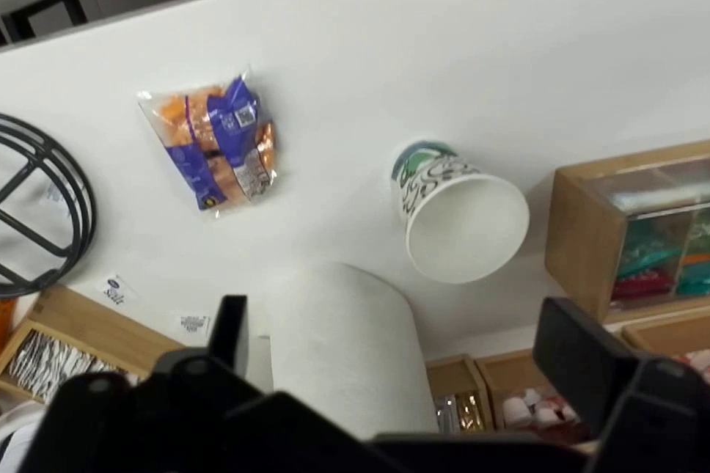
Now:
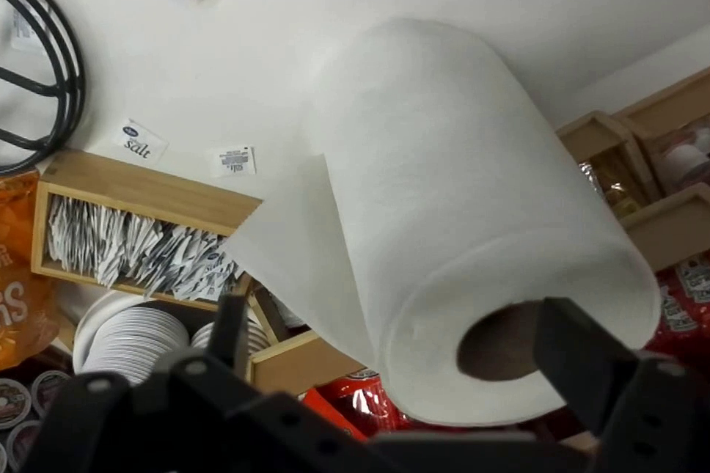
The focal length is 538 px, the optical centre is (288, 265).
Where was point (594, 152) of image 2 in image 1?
[458, 389]
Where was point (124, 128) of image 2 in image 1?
[108, 280]
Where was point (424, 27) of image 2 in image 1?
[364, 281]
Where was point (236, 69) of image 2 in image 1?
[216, 264]
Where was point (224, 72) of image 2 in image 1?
[206, 264]
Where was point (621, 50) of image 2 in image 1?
[490, 322]
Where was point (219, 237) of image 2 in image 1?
hidden
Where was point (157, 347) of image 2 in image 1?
hidden
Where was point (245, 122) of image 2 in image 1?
[210, 299]
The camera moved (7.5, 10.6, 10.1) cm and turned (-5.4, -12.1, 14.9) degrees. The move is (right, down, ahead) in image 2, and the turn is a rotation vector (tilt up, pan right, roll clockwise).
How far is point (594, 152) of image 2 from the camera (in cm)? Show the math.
Match in image 1: (458, 389)
Lens distortion: small
With the camera's turn undone = (458, 389) rotated by (5.4, 12.1, -14.9) degrees = (612, 280)
Shift in y = 280 - 152 = 128 px
Pixels from centre = 280 - 265 = 15 px
Depth = (focal length · move down - pixels from centre · move ahead) / shift = (538 · 10.6 - 15 · 10.1) / 128 = (5702.8 - 151.5) / 128 = 5551.3 / 128 = 43.4 cm
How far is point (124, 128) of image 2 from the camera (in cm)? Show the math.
Match in image 1: (108, 280)
Lens distortion: small
With the camera's turn undone = (108, 280) rotated by (5.4, 12.1, -14.9) degrees = (230, 259)
Shift in y = 259 - 128 = 131 px
Pixels from centre = 259 - 265 = -6 px
Depth = (focal length · move down - pixels from centre · move ahead) / shift = (538 · 10.6 - (-6) · 10.1) / 131 = (5702.8 - (-60.6)) / 131 = 5763.4 / 131 = 44.0 cm
